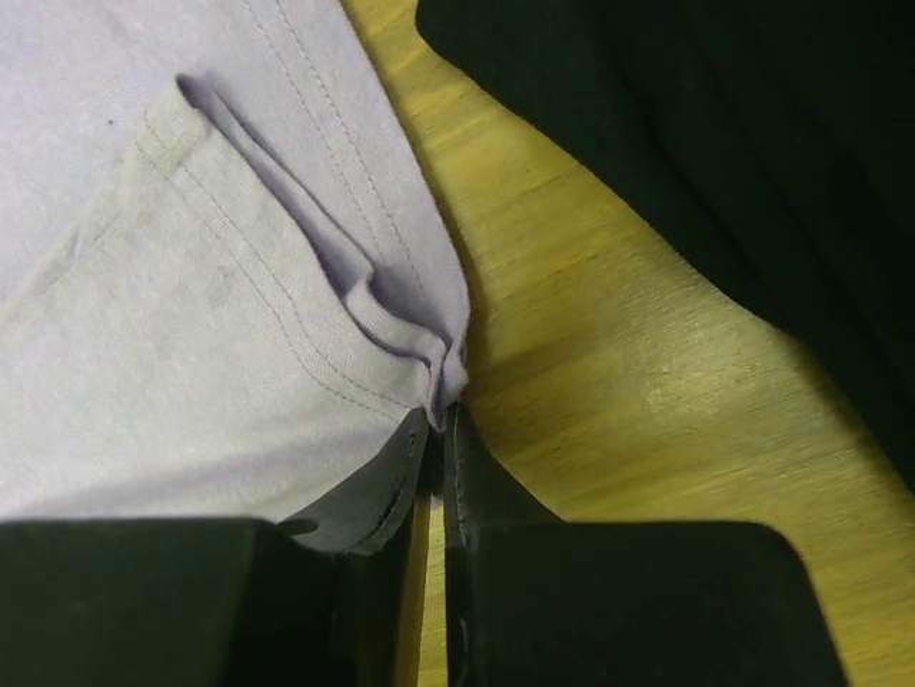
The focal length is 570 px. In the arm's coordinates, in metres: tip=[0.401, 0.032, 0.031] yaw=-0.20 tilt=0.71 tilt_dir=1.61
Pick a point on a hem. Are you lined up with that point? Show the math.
Hem: at (429, 358)
Spot straight below the gripper: (442, 418)
Offset right in the image ≈ -0.002 m
Offset up in the image ≈ 0.017 m
Image right, in the arm's axes = (cos(yaw), sin(yaw)) = (cos(-0.20), sin(-0.20)) = (0.980, -0.199)
Image up, in the arm's axes = (-sin(yaw), cos(yaw)) = (0.199, 0.980)
Move = offset right × image right + offset up × image up = -0.002 × (0.980, -0.199) + 0.017 × (0.199, 0.980) = (0.001, 0.017) m
Goal = tip + move = (0.401, 0.032) + (0.001, 0.017) = (0.402, 0.049) m
Length of the move = √(0.001² + 0.017²) = 0.017 m
Lined up (within 0.02 m)? 0.017 < 0.02, so yes
